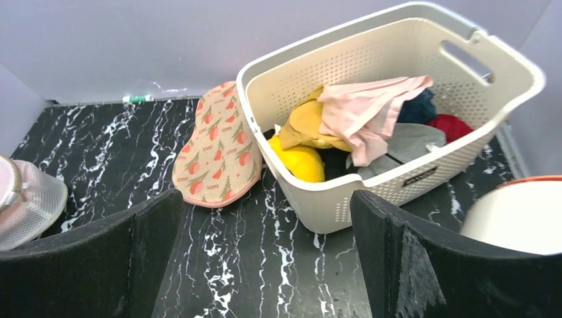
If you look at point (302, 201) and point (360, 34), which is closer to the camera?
point (302, 201)

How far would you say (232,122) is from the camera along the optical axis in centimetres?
57.5

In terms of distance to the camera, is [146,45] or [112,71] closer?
[146,45]

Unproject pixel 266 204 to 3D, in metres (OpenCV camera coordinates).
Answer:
(-0.028, 0.079, 0.534)

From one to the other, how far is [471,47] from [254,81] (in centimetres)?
34.4

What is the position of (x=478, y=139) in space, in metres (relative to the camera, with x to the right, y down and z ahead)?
(0.256, -0.029, 0.370)

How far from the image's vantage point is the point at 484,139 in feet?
1.255

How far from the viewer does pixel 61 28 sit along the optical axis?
631mm

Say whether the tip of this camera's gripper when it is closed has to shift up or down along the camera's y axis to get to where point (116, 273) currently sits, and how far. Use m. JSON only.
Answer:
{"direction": "down", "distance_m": 0.017}

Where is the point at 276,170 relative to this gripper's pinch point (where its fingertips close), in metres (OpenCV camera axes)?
(0.001, -0.006, 0.236)

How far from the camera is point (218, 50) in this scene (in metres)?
0.644

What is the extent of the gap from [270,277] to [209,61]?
1.620ft

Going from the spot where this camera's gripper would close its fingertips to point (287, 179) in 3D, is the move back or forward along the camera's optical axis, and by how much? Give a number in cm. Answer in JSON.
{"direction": "forward", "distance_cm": 18.1}

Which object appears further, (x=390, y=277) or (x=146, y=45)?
(x=146, y=45)

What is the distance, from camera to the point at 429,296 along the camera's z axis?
0.075 metres

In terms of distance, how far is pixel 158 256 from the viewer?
119 millimetres

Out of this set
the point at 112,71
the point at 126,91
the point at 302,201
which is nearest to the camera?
the point at 302,201

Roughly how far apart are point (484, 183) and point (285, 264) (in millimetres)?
371

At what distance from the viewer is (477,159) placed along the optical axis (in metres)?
0.521

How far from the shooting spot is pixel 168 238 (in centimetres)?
13.1

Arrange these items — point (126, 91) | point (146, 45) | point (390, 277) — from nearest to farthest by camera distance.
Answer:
point (390, 277)
point (146, 45)
point (126, 91)

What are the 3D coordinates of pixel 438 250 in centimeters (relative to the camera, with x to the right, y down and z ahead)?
(3.9, 2.2, 7.1)

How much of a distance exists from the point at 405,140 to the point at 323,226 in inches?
7.92

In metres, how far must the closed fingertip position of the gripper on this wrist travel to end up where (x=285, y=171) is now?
0.188

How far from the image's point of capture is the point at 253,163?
0.527 meters

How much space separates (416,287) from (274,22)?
594mm

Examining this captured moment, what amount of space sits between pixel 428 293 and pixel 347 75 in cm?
53.3
